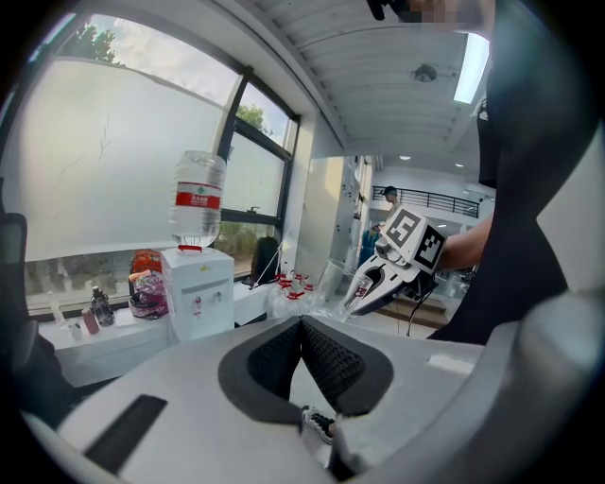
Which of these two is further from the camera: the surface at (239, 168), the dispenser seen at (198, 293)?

The surface at (239, 168)

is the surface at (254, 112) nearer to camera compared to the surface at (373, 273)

No

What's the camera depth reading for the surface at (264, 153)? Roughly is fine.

Approximately 55 inches

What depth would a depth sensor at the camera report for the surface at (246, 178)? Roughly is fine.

Approximately 51 inches

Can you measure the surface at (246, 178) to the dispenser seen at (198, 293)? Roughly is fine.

Approximately 45 inches

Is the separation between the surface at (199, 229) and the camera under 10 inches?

No

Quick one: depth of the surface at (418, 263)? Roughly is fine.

Approximately 6 inches

